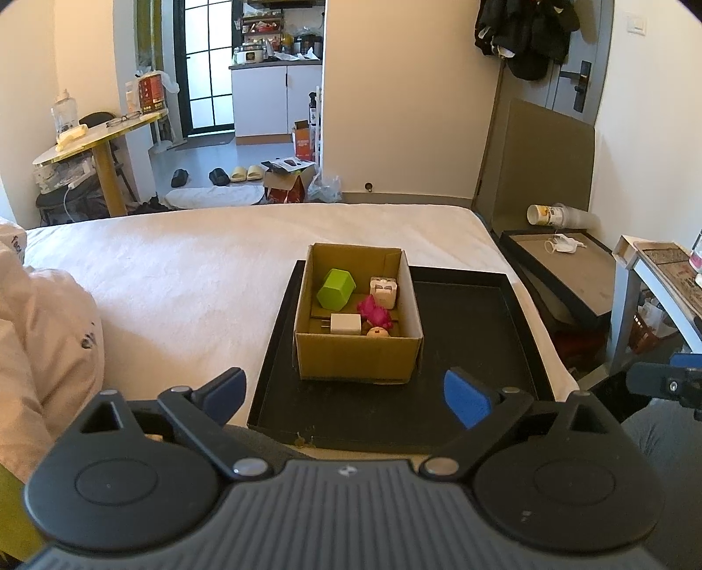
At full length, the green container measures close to 2.6 inches.
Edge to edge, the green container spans 1.7 inches.
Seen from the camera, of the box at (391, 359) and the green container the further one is the green container.
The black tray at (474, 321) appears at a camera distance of 20.3 inches.
